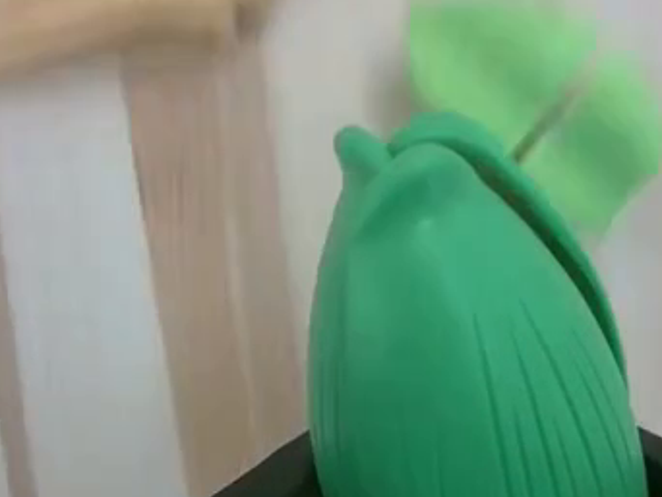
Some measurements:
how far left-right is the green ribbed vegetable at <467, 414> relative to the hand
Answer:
Left by 0.4 centimeters.
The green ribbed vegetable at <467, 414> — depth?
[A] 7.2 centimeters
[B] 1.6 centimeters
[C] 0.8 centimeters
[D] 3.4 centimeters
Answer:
[A] 7.2 centimeters
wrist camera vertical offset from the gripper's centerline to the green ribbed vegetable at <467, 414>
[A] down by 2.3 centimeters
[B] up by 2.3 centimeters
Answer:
[B] up by 2.3 centimeters
